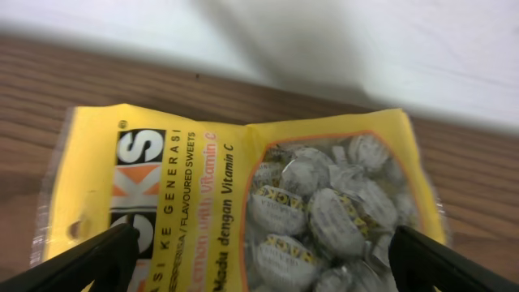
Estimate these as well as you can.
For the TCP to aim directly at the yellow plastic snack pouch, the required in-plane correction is 1 mm to the right and 5 mm up.
